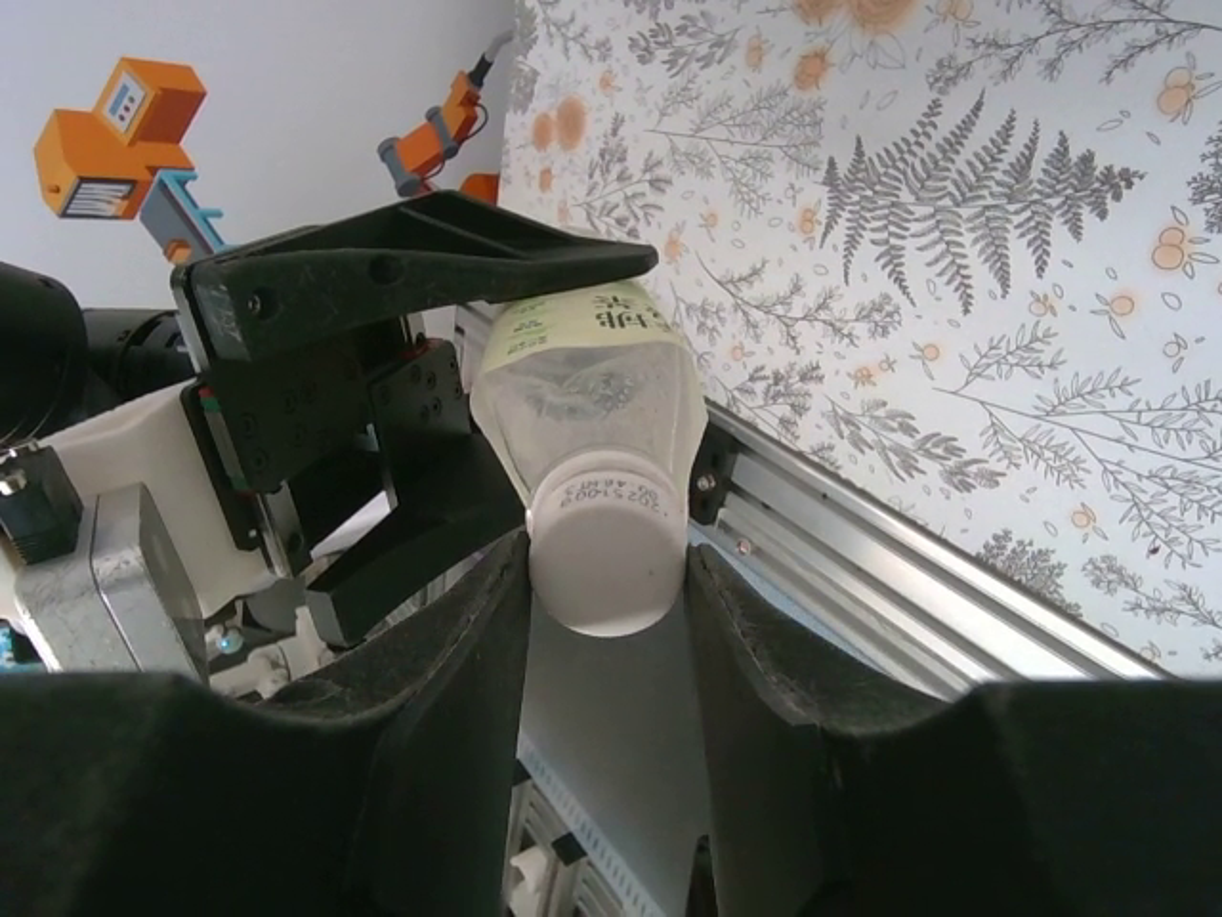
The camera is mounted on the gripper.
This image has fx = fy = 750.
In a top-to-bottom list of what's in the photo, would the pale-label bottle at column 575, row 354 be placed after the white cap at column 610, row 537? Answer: no
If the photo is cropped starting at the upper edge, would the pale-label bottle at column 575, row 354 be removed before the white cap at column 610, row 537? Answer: yes
